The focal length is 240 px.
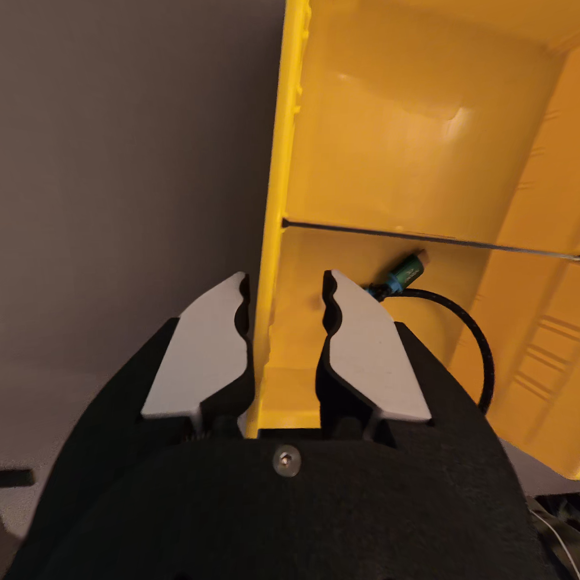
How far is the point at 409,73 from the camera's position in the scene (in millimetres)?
161

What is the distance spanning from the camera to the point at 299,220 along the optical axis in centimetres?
15.3

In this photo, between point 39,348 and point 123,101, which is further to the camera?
point 39,348

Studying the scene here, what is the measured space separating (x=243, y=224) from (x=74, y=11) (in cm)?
14.1

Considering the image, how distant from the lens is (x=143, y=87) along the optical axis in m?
0.147

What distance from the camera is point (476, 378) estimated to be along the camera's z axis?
0.217 metres

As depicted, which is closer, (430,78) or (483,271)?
(430,78)

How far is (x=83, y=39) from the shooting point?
5.41 inches

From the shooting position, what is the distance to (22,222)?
162mm

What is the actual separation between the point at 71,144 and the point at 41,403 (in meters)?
0.207

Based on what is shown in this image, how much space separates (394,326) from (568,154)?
19.7 centimetres

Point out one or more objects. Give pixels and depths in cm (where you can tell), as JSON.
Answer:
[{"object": "green plug", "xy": [408, 272], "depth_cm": 18.9}, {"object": "thin dark divider", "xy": [423, 239], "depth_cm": 15.3}, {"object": "yellow bin", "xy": [392, 150], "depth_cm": 17.5}, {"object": "grey table", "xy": [125, 157], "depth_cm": 15.7}, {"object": "black braided cable", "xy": [488, 359]}]

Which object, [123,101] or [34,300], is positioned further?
[34,300]

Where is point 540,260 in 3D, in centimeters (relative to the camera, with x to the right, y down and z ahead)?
(17.9, -2.1, 17.4)

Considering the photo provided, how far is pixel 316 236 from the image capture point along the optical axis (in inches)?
7.41

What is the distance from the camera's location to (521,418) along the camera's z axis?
0.596 ft

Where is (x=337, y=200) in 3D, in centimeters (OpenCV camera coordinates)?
(3.6, -6.7, 18.2)

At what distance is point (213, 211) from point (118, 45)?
10.1cm
